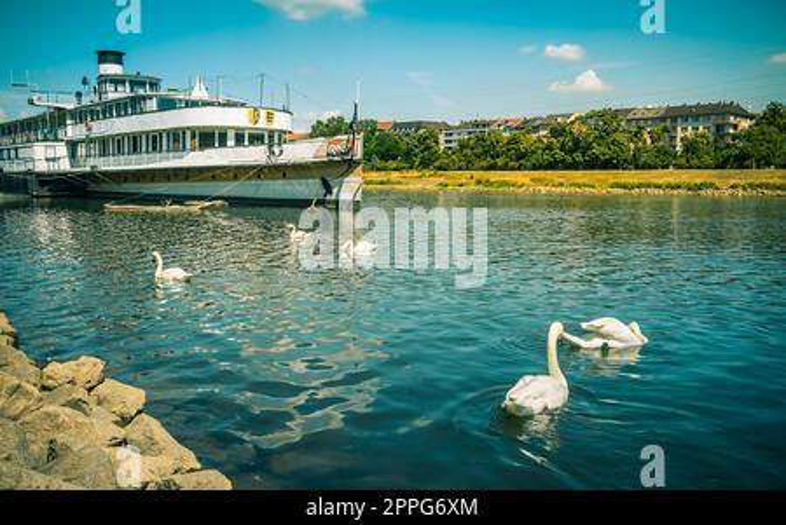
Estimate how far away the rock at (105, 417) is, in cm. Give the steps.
Edges: (91, 409), (121, 424)
Real size ≈ 39.2 cm
Size in pixels = sqrt((121 - 91)^2 + (424 - 409)^2) = 34 px
Focal length ≈ 620 px
Depth = focal length * real size / size in pixels = 620 * 39.2 / 34 = 714.8 cm
